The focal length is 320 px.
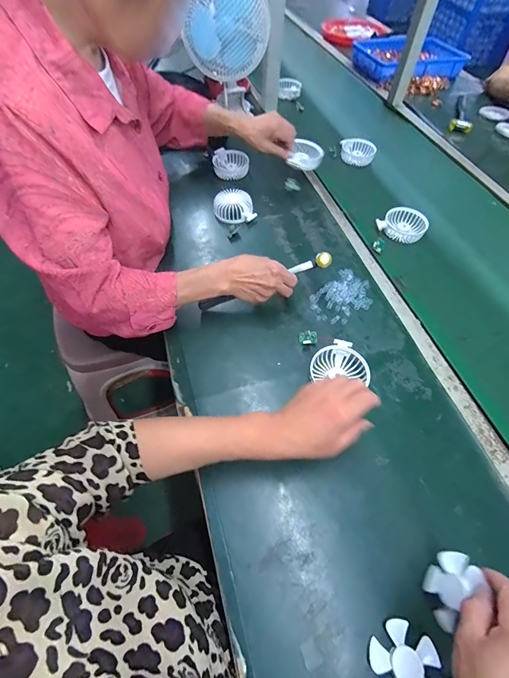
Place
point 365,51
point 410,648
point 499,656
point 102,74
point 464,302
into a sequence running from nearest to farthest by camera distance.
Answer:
point 499,656, point 410,648, point 102,74, point 464,302, point 365,51

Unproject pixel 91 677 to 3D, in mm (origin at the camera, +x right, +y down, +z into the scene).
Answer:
(-102, 211, 200)

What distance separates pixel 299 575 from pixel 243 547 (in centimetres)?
7.4

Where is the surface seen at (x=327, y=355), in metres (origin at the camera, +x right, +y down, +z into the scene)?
(0.120, 0.026, 0.525)

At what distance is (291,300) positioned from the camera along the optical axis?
599mm

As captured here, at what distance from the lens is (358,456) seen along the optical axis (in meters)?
0.46

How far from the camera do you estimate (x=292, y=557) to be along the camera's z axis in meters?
0.40

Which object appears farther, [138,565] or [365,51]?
[365,51]

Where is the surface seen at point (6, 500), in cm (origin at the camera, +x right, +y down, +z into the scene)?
(-17.9, 11.7, 23.2)

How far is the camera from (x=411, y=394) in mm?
507

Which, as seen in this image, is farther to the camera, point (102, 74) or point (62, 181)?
point (102, 74)

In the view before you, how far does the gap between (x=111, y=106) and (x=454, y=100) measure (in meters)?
1.14

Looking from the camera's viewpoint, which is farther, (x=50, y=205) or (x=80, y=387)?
(x=80, y=387)

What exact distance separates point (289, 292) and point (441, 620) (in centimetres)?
45.3

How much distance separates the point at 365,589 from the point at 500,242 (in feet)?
2.75

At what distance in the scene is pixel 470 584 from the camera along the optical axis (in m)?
0.33

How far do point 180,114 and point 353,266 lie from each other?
0.53 metres

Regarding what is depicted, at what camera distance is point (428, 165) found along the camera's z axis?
0.92 metres

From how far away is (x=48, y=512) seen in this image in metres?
0.26

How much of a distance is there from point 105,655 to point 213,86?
4.186 ft

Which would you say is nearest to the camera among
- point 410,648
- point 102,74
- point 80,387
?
point 410,648

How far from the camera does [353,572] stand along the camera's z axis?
38.7cm

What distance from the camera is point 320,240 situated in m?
0.69
